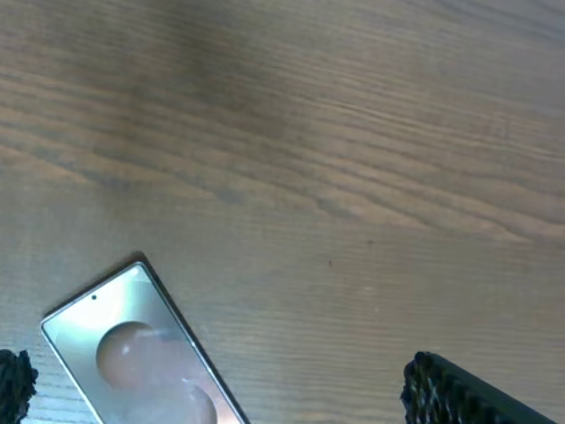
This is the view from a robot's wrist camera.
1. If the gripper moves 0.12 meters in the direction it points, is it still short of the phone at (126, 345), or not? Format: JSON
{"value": true}
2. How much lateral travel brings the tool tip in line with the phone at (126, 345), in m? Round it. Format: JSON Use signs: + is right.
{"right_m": -0.06}
